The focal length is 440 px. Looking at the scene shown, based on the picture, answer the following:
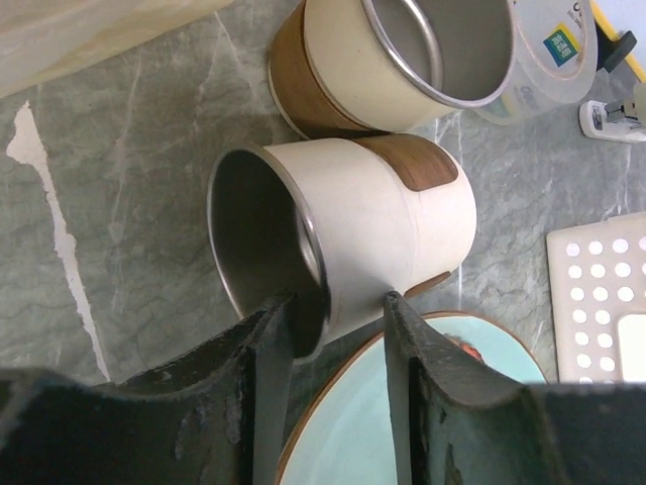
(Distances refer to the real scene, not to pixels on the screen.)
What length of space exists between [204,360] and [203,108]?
13.0 cm

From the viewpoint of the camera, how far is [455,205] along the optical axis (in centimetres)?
16.1

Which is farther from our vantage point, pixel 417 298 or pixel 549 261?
pixel 549 261

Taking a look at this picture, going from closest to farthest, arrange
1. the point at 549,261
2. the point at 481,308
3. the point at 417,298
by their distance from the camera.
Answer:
the point at 417,298 → the point at 481,308 → the point at 549,261

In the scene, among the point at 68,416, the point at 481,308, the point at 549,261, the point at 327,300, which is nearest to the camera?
the point at 68,416

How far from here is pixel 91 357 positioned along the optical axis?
15.8cm

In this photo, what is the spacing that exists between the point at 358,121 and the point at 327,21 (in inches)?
1.53

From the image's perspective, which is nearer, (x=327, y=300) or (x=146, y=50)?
(x=327, y=300)

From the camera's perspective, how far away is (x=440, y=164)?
16.3 cm

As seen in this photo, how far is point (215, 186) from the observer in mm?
168

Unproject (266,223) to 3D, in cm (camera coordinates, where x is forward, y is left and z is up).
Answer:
(17.9, 2.2, 0.8)

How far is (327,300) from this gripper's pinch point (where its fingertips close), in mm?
24

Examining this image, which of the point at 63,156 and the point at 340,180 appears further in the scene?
the point at 63,156

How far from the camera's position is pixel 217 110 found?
7.48 inches

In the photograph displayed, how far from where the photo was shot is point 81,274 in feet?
0.524

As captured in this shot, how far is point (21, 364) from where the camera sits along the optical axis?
14.9cm

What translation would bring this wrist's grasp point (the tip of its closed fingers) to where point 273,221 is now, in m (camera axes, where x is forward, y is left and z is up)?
(0.030, 0.026, 0.027)

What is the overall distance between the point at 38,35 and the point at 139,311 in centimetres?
10.1

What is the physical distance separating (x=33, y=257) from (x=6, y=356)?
0.107 feet

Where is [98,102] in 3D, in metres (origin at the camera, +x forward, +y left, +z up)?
(0.168, 0.083, 0.052)

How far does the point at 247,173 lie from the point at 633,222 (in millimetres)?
225

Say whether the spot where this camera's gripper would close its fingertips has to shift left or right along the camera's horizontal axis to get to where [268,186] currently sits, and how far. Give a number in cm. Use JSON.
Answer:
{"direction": "left", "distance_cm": 2.7}

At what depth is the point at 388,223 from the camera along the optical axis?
5.46 inches

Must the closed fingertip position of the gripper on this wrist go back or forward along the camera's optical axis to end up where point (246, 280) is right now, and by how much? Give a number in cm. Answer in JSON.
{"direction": "forward", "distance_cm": 3.1}

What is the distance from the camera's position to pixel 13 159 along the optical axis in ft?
0.503

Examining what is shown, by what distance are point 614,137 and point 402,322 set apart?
35.8 centimetres

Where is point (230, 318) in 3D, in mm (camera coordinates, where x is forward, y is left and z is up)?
(184, 38, -32)
